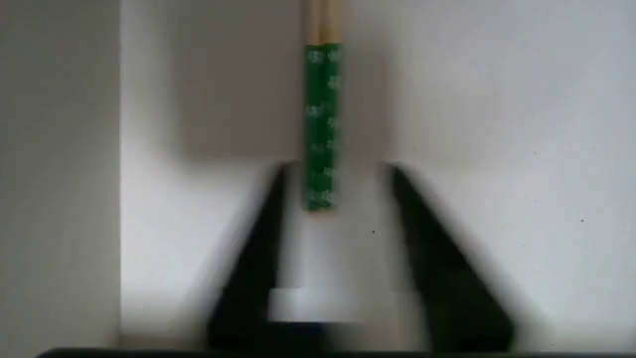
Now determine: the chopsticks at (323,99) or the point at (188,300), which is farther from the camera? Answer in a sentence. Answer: Depth comparison of the chopsticks at (323,99) and the point at (188,300): the farther is the point at (188,300).
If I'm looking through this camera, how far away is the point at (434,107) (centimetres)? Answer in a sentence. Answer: The camera is separated from the point at (434,107) by 16.6 cm.
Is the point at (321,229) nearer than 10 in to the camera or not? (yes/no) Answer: Yes
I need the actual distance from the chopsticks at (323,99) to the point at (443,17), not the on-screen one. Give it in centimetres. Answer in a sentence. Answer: The vector from the chopsticks at (323,99) to the point at (443,17) has a length of 7.1 cm.
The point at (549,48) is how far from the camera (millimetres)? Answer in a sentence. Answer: The z-distance from the camera to the point at (549,48) is 158 mm.
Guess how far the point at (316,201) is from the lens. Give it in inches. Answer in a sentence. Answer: The distance from the camera to the point at (316,201) is 6.0 in.
